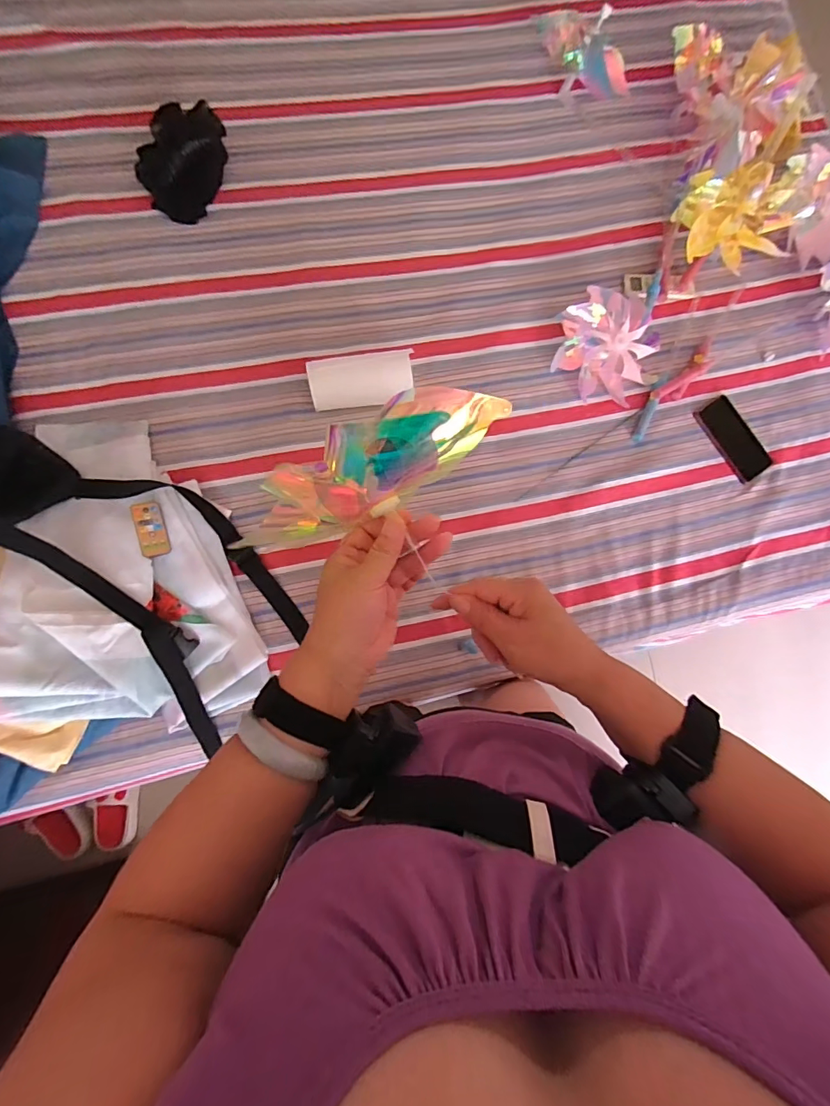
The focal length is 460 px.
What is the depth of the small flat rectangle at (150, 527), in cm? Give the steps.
Edges: (143, 502), (158, 557)
True size across the view ≈ 8.7 cm
Size in pixels = sqrt((158 - 143)^2 + (557 - 502)^2) = 57 px
Depth = focal length * true size / size in pixels = 460 * 8.7 / 57 = 70.2 cm
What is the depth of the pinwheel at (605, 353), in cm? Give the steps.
Edges: (607, 288), (585, 400)
True size across the view ≈ 21.2 cm
Size in pixels = sqrt((607 - 585)^2 + (400 - 288)^2) = 114 px
Depth = focal length * true size / size in pixels = 460 * 21.2 / 114 = 85.5 cm
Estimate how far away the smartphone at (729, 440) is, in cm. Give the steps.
Edges: (706, 402), (760, 476)
True size across the view ≈ 17.6 cm
Size in pixels = sqrt((760 - 706)^2 + (476 - 402)^2) = 92 px
Depth = focal length * true size / size in pixels = 460 * 17.6 / 92 = 88.0 cm
